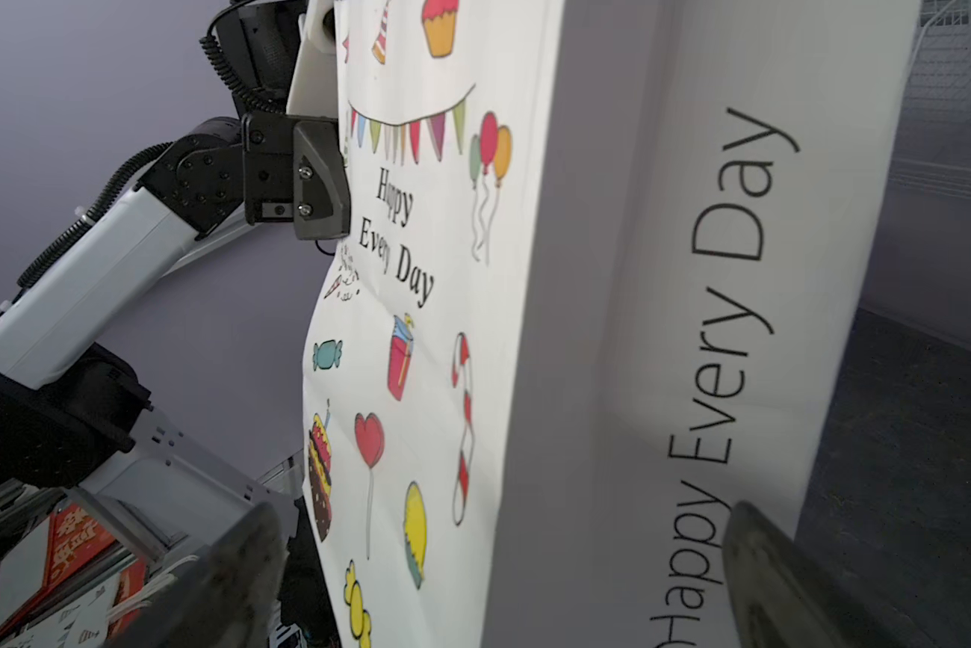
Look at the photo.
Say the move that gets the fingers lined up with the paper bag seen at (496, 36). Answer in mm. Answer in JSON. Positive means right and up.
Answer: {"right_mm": -1, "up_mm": 78}
